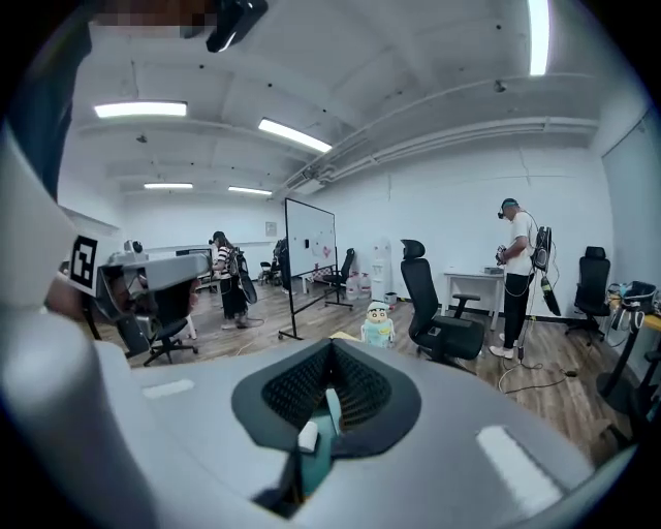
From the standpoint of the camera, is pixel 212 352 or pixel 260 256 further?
pixel 260 256

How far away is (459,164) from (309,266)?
2665 millimetres

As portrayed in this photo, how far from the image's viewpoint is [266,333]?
6.082 ft

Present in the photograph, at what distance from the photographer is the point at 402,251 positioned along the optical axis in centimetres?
264.1

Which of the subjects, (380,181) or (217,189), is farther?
(217,189)

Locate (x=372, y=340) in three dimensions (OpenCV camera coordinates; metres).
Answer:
(0.119, 0.234, 0.425)

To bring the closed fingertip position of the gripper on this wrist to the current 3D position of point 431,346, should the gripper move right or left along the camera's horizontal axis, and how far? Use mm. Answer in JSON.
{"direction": "right", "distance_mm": 700}

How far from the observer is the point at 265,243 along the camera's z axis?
16.366 feet

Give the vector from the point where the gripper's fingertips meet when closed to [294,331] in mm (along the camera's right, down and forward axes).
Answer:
(-433, 758, 1598)

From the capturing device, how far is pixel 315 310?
2566mm

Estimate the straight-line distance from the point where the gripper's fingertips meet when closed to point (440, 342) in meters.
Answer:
1.06

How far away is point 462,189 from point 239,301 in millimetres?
3645

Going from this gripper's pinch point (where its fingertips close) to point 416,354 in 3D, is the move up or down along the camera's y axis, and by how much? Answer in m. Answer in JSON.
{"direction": "down", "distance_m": 0.868}

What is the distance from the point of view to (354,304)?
9.091 feet

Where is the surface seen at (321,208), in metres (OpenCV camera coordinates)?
(-0.283, -1.441, 3.998)

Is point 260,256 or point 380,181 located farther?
point 260,256

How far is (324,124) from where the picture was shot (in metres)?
2.30

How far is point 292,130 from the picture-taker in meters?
1.61

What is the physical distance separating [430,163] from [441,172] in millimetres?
250

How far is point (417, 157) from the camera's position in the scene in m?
2.17

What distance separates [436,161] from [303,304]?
3.39 metres

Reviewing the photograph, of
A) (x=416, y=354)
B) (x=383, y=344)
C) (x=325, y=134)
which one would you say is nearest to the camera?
(x=383, y=344)

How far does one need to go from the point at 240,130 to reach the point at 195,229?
119.89 inches

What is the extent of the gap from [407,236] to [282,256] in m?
2.56

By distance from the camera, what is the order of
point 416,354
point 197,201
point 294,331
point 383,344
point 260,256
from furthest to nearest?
point 260,256 > point 197,201 > point 294,331 > point 416,354 > point 383,344

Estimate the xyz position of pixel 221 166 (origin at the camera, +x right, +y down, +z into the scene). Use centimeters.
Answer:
(-265.6, -228.7, 290.2)

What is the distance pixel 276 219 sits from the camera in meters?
5.14
